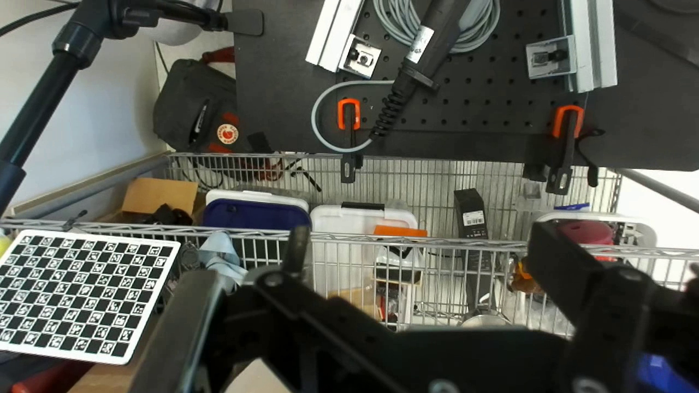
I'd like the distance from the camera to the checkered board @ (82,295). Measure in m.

The camera is 0.665 metres from the checkered board @ (82,295).

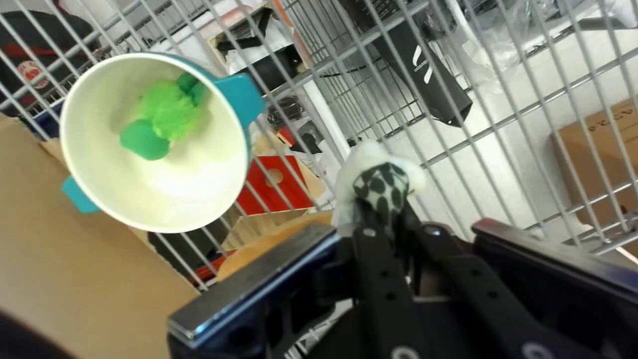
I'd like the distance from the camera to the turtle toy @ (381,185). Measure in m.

The camera is 0.154 metres from the turtle toy @ (381,185).

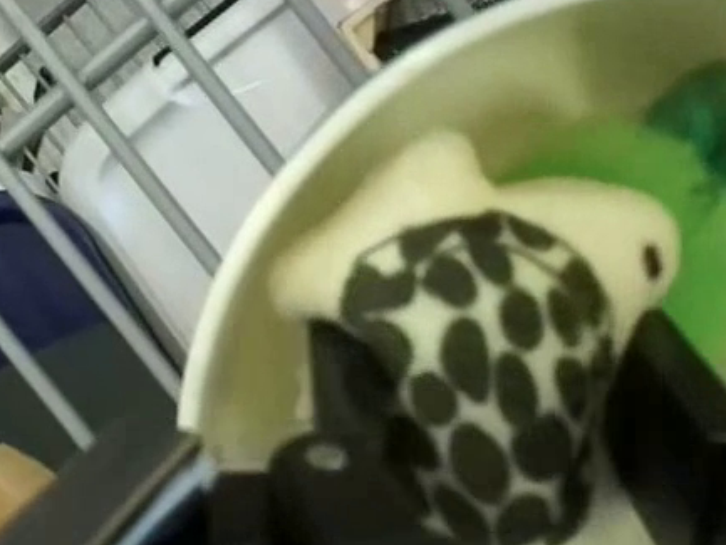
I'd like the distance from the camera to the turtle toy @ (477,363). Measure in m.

The camera is 0.142 metres from the turtle toy @ (477,363).

